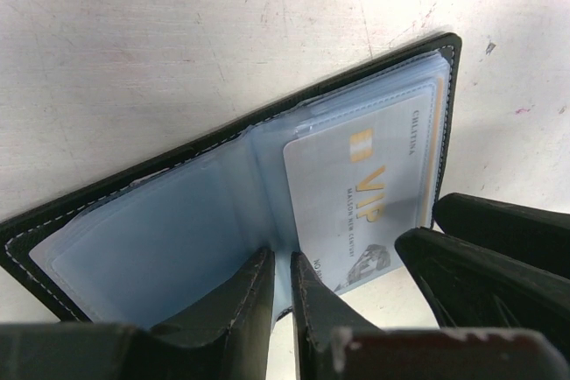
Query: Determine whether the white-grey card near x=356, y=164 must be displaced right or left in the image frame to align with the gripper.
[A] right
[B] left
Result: [B] left
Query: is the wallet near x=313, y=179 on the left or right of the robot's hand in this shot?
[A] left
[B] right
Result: [B] right
